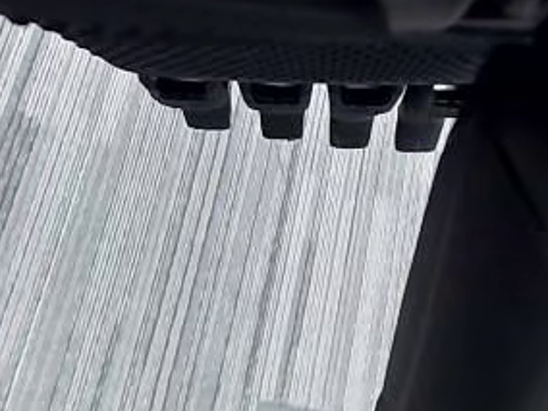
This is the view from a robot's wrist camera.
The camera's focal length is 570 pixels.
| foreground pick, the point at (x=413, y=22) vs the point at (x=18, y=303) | point at (x=413, y=22) |
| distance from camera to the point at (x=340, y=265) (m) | 0.659 |
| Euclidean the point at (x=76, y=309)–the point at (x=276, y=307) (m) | 0.199 |
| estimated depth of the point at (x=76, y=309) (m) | 0.572 |
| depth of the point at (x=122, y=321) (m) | 0.581 |
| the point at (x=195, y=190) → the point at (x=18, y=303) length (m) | 0.198 |
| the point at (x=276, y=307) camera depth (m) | 0.626 |
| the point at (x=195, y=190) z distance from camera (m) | 0.627 |
